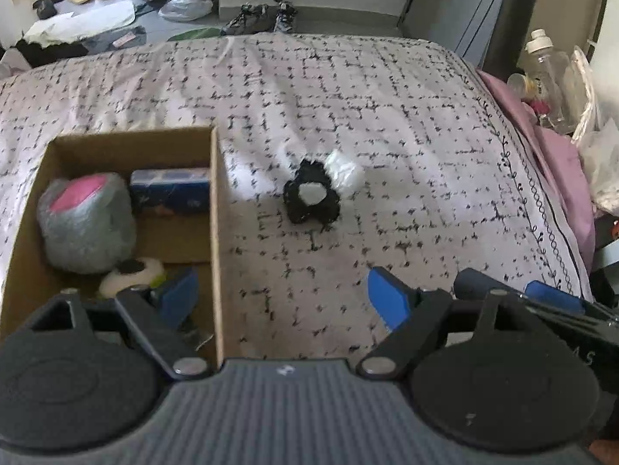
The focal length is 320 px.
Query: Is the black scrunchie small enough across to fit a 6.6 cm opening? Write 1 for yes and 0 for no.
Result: 1
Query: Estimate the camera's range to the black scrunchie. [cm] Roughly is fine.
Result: 32
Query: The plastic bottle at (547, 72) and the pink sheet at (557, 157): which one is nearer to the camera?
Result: pink sheet
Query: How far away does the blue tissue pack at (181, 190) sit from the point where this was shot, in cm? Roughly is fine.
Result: 26
